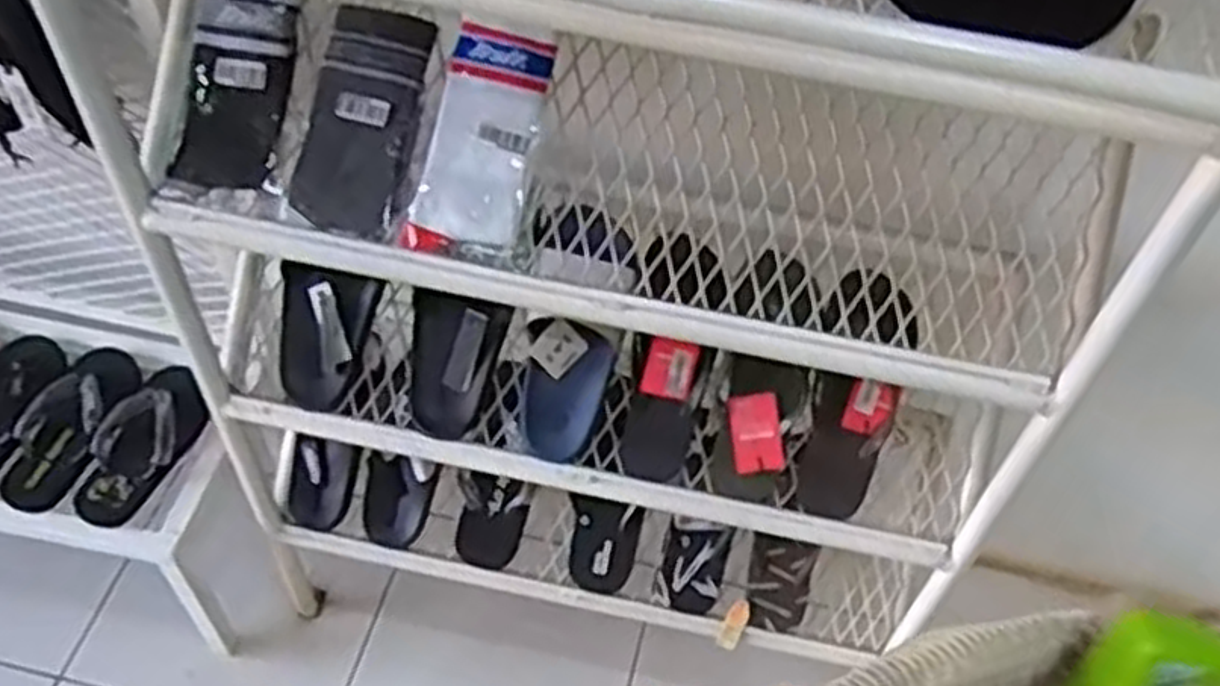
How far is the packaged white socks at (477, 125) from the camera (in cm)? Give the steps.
Opposite edges: (506, 28), (450, 254)
True size ≈ 20.3 cm
Apparent size = √((506 − 450)² + (254 − 28)²) = 233 px
Focal length ≈ 1060 px
Distance from the camera = focal length × true size ÷ apparent size = 1060 × 20.3 ÷ 233 = 92.4 cm
